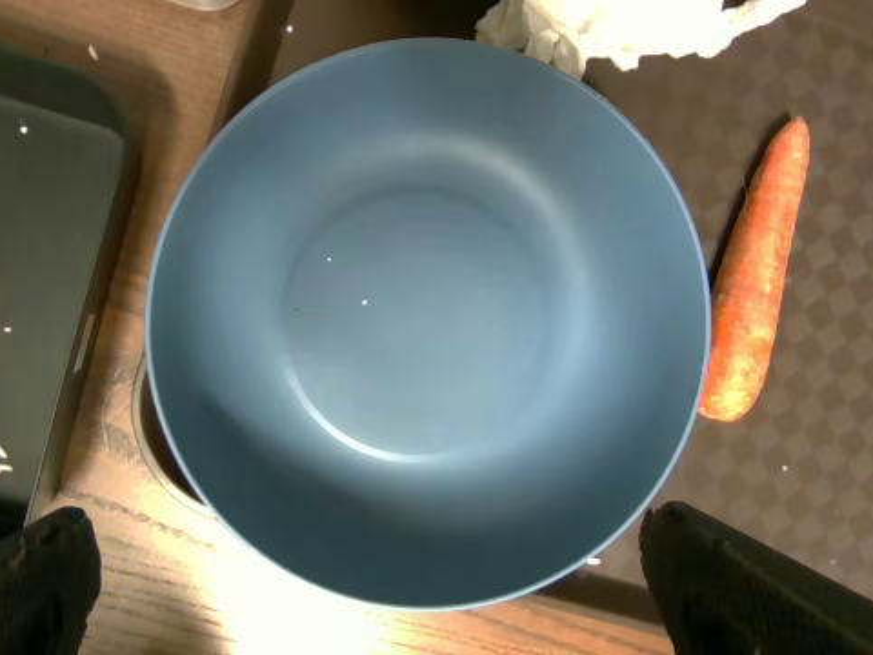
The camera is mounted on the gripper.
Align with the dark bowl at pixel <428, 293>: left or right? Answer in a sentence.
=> To grasp the dark bowl at pixel <428, 293>, the jaws have to slide right.
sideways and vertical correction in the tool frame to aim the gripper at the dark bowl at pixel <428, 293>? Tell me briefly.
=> You'd move 1.0 inches to the right and 1.0 inches down.
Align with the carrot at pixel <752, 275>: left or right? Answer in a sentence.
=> To grasp the carrot at pixel <752, 275>, the jaws have to slide right.
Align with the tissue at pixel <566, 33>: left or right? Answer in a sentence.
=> To grasp the tissue at pixel <566, 33>, the jaws have to slide right.
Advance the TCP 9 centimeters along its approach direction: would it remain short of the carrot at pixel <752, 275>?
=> Yes
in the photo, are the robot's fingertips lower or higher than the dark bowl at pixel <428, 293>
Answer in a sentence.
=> In the photo, the robot's fingertips appear lower than the dark bowl at pixel <428, 293>.
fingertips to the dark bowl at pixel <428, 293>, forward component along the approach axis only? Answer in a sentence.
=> In the gripper's forward direction, the gap from the tips to the dark bowl at pixel <428, 293> measures 6.4 inches.
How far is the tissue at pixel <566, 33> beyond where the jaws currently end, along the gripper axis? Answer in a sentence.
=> The forward distance from the fingertips along the tool axis to the tissue at pixel <566, 33> is 7.5 inches.
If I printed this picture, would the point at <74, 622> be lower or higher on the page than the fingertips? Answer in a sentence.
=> In the picture, the point at <74, 622> appears lower than the fingertips.
